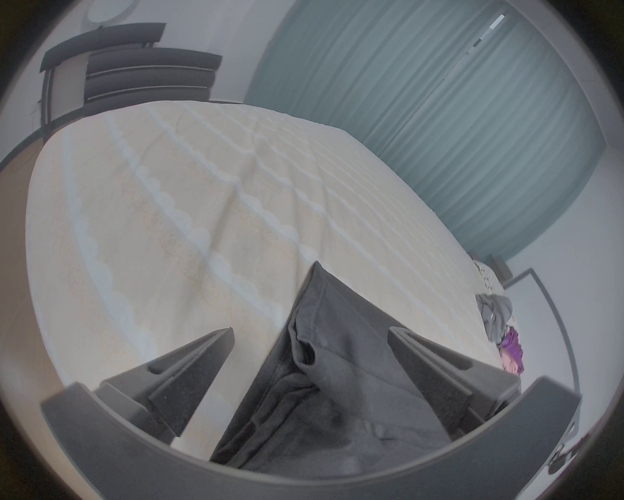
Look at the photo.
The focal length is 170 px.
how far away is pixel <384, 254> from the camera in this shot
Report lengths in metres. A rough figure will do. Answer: about 0.26 metres
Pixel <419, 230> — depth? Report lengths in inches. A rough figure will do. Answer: about 19 inches
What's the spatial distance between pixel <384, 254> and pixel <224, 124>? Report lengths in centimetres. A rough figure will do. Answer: about 37 centimetres
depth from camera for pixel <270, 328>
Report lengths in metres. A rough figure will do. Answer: about 0.11 metres
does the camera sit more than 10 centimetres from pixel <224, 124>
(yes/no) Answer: yes
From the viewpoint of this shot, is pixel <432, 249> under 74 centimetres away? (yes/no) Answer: yes
